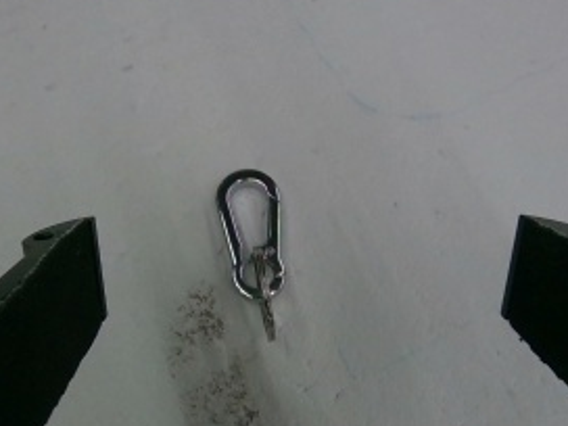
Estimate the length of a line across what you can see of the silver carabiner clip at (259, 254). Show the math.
True span ≈ 1.7 cm
Opposite edges: (231, 256), (279, 253)
Apparent span = sqrt((279 - 231)^2 + (256 - 253)^2) = 48 px
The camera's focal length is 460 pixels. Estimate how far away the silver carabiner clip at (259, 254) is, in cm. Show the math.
Depth = focal length * true span / apparent span = 460 * 1.7 / 48 = 16.3 cm
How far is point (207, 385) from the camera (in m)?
0.15
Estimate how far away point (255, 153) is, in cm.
17.5
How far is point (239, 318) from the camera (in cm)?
15.4
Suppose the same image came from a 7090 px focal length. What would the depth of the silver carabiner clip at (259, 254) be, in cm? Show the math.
Depth = focal length * true span / apparent span = 7090 * 1.7 / 48 = 251.1 cm
